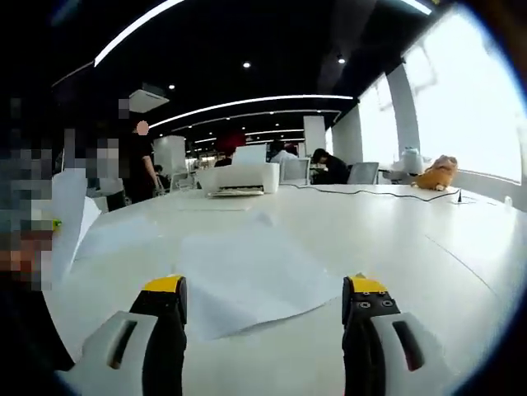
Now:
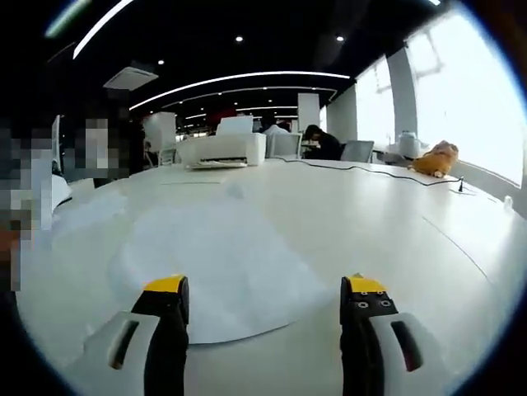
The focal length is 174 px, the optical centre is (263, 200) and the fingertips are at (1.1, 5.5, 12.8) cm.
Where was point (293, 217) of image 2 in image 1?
[308, 239]
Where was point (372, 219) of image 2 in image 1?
[379, 239]
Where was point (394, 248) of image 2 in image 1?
[400, 266]
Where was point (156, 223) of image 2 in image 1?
[193, 246]
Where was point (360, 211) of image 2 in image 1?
[367, 233]
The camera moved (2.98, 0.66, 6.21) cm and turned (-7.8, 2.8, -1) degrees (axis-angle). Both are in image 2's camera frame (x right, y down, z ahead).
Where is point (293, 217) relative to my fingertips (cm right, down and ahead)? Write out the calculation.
Same point in image 1: (308, 239)
Lens distortion: small
With the camera's turn undone = (308, 239) rotated by (7.8, -2.8, 1) degrees = (298, 215)
Parallax in x = 298 − 293 = 5 px, too small to triangulate
Depth ≈ 25.2 cm
Right of the camera = (x − centre x) × depth ÷ focal length = (293 − 263) × 25.2 ÷ 174 = 4.3 cm
Down from the camera = (y − centre y) × depth ÷ focal length = (217 − 200) × 25.2 ÷ 174 = 2.5 cm
From the fingertips = (right, down, depth) − fingertips = (4.3, 2.5, 25.2) − (1.1, 5.5, 12.8) = (3.2, -3.0, 12.4) cm
Is that point where the fingertips would close? no
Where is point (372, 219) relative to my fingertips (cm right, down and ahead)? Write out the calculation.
Same point in image 1: (379, 239)
Lens distortion: too large to triangulate
Depth ≈ 22.8 cm
Right of the camera ≈ 16.7 cm
Down from the camera ≈ 2.8 cm
From the fingertips = (right, down, depth) − fingertips = (16.7, 2.8, 22.8) − (1.1, 5.5, 12.8) = (15.6, -2.7, 10.0) cm
Is that point where the fingertips would close? no
